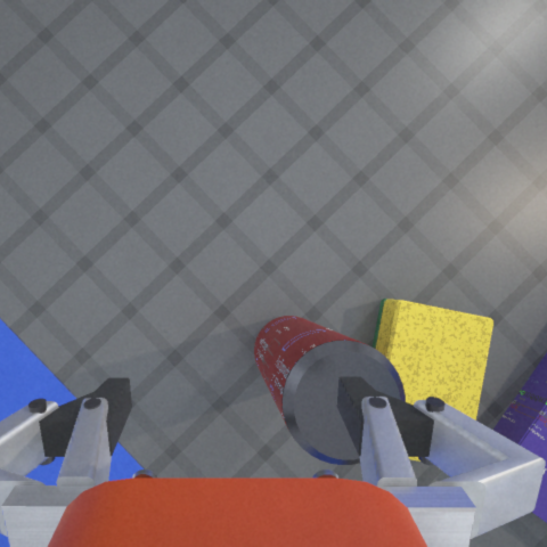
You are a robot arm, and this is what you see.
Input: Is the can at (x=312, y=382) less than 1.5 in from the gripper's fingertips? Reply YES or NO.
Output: NO
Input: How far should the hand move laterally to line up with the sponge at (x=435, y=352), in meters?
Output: 0.141 m right, approximately.
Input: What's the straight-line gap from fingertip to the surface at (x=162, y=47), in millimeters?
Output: Around 281 mm to the surface at (x=162, y=47).
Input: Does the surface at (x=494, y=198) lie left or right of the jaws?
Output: Right!
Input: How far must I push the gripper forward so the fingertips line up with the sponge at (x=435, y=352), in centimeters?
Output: Roughly 13.8 cm ahead of the tips.
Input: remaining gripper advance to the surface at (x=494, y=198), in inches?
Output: Something like 7.9 in.
